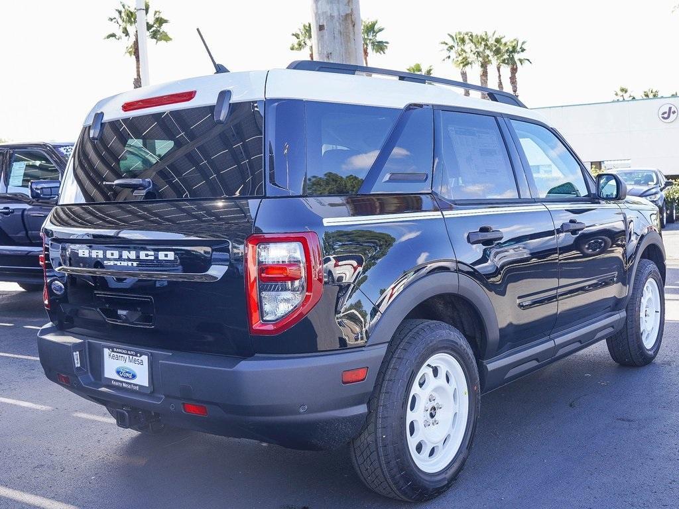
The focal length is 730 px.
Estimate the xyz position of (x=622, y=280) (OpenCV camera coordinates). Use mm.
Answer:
(1960, 182, 5074)

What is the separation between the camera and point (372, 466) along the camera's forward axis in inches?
124

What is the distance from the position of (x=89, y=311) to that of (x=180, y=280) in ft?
2.14

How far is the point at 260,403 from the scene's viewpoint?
2834 millimetres

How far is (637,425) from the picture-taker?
434 cm

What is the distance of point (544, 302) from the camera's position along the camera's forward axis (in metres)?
4.19

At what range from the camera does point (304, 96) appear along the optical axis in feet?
10.3

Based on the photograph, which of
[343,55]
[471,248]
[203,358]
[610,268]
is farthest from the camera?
[343,55]

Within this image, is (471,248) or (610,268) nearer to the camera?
(471,248)

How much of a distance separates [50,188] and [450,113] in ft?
14.8

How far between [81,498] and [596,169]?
1253 inches

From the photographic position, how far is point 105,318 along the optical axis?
3.31m

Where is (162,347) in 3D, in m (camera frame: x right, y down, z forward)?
(-0.75, 0.40, 3.12)

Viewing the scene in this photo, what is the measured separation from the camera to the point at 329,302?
113 inches

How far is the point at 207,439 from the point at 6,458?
109 cm

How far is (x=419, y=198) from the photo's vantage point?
3.47 metres

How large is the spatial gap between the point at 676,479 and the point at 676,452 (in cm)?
38

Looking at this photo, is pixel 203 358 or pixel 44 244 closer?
pixel 203 358

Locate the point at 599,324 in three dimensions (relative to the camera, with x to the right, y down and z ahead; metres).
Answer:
(1.71, 0.46, 4.82)

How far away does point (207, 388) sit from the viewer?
2900 millimetres

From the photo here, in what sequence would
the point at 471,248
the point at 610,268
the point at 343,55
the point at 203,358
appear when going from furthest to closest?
1. the point at 343,55
2. the point at 610,268
3. the point at 471,248
4. the point at 203,358

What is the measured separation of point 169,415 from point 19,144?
6.29 meters

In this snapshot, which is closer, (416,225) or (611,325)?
(416,225)
